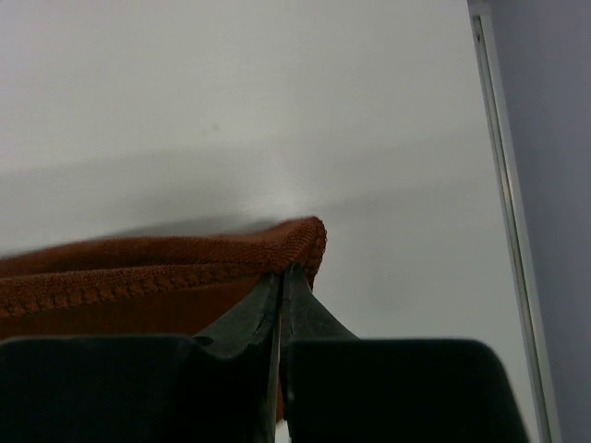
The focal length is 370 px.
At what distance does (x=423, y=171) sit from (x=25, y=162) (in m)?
0.277

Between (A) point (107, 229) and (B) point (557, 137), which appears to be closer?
(A) point (107, 229)

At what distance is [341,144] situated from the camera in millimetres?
272

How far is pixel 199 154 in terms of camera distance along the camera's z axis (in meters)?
0.250

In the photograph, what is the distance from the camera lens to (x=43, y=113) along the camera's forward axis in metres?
0.229

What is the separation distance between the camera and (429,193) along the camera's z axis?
288mm

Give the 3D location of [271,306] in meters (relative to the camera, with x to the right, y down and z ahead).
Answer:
(-0.007, 0.022, 0.096)

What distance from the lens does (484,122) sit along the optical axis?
300mm

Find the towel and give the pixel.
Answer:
(139, 268)

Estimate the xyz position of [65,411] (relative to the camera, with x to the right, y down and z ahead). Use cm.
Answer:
(-1.9, 1.6, 3.0)

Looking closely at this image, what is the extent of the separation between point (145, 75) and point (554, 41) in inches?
12.55

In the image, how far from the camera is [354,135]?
0.274 meters

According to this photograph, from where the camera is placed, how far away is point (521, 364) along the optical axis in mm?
305

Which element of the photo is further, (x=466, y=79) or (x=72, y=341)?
(x=466, y=79)

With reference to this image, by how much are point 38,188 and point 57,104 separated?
0.055m

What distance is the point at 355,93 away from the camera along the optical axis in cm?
27.5

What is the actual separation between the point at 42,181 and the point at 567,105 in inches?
15.42

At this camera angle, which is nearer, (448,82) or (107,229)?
(107,229)
